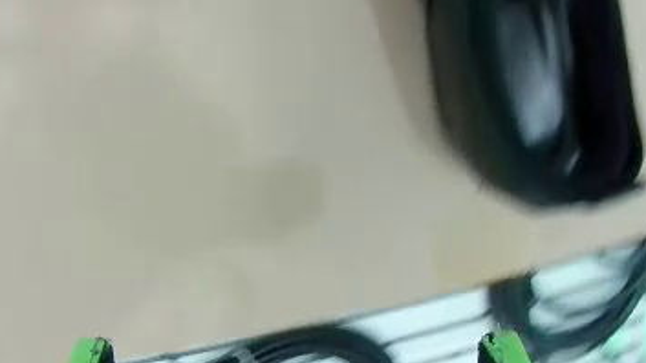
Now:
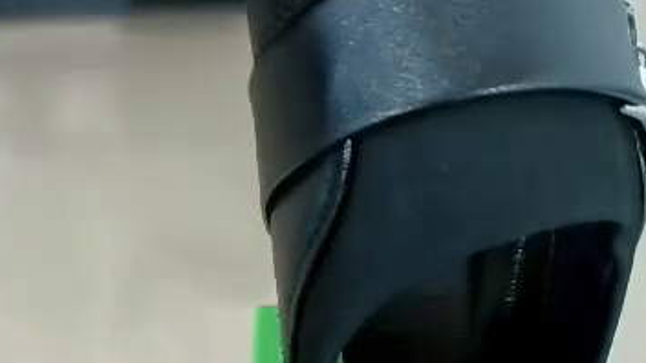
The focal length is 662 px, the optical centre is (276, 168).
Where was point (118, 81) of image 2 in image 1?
out of view
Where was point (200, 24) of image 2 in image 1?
out of view
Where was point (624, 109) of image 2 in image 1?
on the gripper
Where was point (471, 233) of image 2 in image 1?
on the gripper
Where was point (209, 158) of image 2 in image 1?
out of view
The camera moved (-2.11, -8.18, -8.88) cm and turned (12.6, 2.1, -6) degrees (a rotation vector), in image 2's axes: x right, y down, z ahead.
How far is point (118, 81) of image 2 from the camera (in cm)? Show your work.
Match in image 1: out of view, so can't triangulate
Depth by eye ≈ 33.9 cm
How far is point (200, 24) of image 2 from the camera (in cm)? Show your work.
Match in image 1: out of view, so can't triangulate
Depth by eye ≈ 34.4 cm
